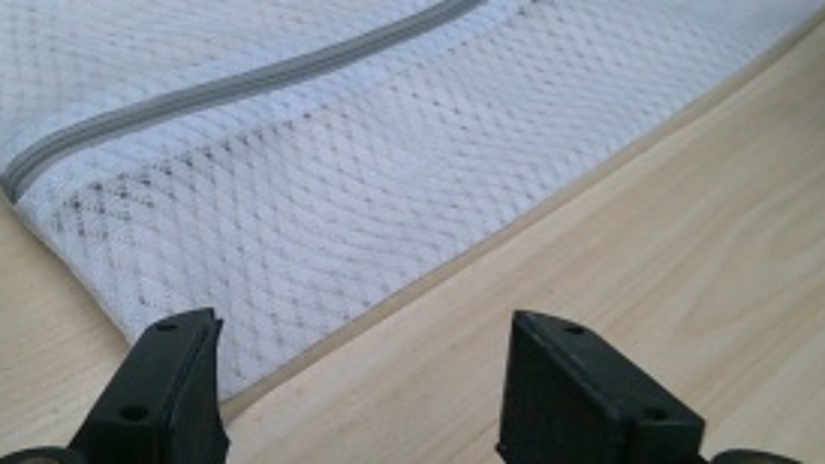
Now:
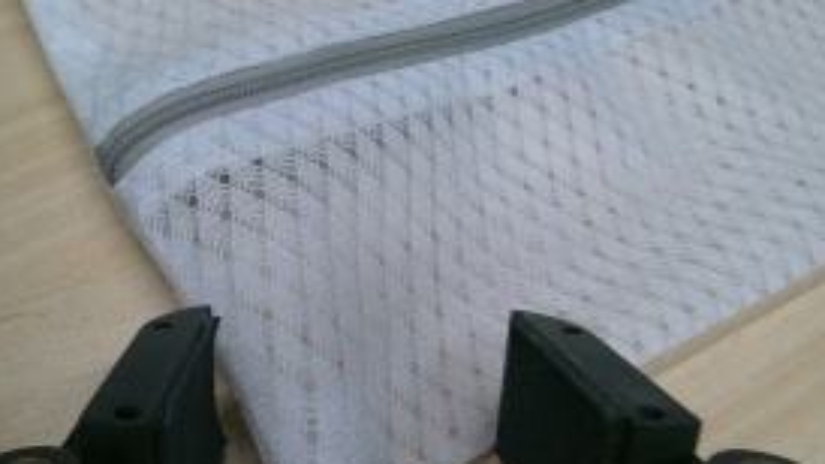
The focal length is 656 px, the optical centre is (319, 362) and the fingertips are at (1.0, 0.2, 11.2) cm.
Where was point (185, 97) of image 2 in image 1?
[63, 136]
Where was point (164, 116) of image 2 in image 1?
[48, 150]
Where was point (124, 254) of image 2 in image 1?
[30, 254]
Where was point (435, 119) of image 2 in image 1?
[249, 137]
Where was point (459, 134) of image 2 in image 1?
[268, 146]
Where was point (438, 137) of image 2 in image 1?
[252, 149]
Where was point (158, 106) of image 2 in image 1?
[43, 144]
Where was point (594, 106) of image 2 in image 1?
[367, 122]
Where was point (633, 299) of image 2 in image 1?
[399, 244]
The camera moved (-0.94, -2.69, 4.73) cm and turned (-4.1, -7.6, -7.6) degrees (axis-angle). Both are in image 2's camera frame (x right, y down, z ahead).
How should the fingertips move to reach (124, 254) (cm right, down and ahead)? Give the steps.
In image 1: (30, 254)
Lens distortion: small
Corrected for the turn = (30, 254) rotated by (4.1, 7.6, 7.6) degrees = (144, 181)
Parallax in y = 181 - 254 = -73 px
Pixels from centre = 181 - 362 = -181 px
Depth = (focal length * move down - pixels from centre * move ahead) / parallax = (656 * (-2.69) - (-181) * 4.73) / (-73) = (-1764.64 - (-856.13)) / (-73) = -908.51 / (-73) = 12.4 cm
Right of the camera = (x - centre x) * depth / focal length = (124 - 319) * 12.4 / 656 = -3.7 cm
Down from the camera = (y - centre y) * depth / focal length = (254 - 362) * 12.4 / 656 = -2.0 cm
From the fingertips = (right, down, depth) - fingertips = (-3.7, -2.0, 12.4) - (1.0, 0.2, 11.2) = (-4.7, -2.2, 1.2) cm
Between the fingers? no
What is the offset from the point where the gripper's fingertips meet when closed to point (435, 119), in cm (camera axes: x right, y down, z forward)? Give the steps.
In image 1: (249, 137)
Lens distortion: small
Corrected for the turn = (249, 137) rotated by (4.1, 7.6, 7.6) degrees = (370, 82)
Parallax in x = 370 - 435 = -65 px
Pixels from centre = 370 - 319 = 51 px
Depth = (focal length * move right - pixels from centre * move ahead) / parallax = (656 * (-0.94) - 51 * 4.73) / (-65) = (-616.64 - 241.23) / (-65) = -857.87 / (-65) = 13.2 cm
Right of the camera = (x - centre x) * depth / focal length = (435 - 319) * 13.2 / 656 = 2.3 cm
Down from the camera = (y - centre y) * depth / focal length = (119 - 362) * 13.2 / 656 = -4.9 cm
From the fingertips = (right, down, depth) - fingertips = (2.3, -4.9, 13.2) - (1.0, 0.2, 11.2) = (1.3, -5.1, 2.0) cm
Between the fingers? no
